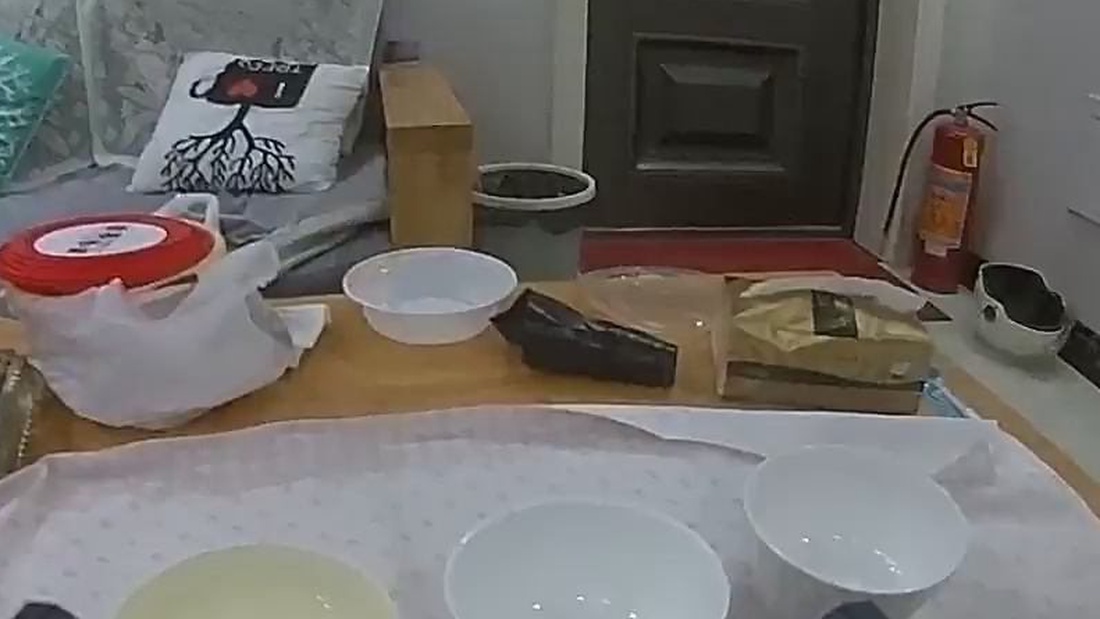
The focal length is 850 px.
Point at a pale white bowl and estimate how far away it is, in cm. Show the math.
Pixel: (590, 596)
Edge pixels: (445, 595), (729, 595)
Apparent size = 729 - 445 = 284 px
Actual size ≈ 12.2 cm
Distance = focal length × actual size / apparent size = 850 × 12.2 / 284 = 36.5 cm
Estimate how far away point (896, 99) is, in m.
2.03
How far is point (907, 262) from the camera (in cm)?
210.0
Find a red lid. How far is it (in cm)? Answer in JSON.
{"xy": [73, 256], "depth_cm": 54.3}
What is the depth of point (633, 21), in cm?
202.6
